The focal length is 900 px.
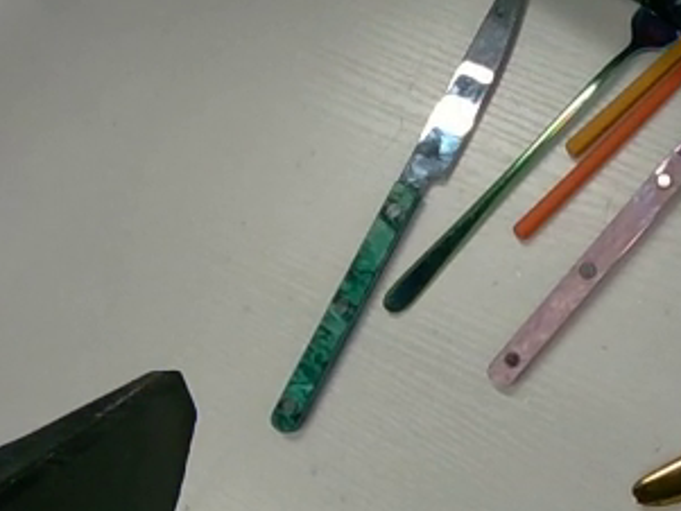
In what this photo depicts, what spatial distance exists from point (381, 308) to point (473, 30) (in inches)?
5.02

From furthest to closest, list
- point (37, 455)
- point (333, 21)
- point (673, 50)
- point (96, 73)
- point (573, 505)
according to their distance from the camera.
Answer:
point (96, 73) > point (333, 21) > point (673, 50) > point (573, 505) > point (37, 455)

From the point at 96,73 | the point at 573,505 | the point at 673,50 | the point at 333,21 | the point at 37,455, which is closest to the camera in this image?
the point at 37,455

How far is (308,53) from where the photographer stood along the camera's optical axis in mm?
412

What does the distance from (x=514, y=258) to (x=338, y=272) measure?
76 mm

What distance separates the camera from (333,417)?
37.1cm

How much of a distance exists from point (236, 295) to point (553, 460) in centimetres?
15.4

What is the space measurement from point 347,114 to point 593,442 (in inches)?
6.95

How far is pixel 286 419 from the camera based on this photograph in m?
0.37

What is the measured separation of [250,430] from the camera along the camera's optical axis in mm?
383

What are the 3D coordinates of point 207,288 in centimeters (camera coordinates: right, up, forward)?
(-5.8, -1.5, 40.5)

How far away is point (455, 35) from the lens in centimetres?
38.8

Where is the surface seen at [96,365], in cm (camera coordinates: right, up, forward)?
(-10.9, -5.0, 41.7)

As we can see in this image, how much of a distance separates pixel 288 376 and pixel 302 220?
6.8 centimetres

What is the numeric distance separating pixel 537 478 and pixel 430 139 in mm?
147

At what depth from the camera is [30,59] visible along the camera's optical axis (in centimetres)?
46.9

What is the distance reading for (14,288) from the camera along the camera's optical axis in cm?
44.2

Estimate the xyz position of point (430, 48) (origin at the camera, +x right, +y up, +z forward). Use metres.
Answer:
(0.040, 0.091, 0.391)

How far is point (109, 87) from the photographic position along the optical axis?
1.469 feet

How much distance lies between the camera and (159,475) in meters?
0.14

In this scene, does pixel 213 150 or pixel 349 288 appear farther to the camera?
pixel 213 150

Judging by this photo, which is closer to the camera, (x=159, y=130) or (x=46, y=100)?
(x=159, y=130)
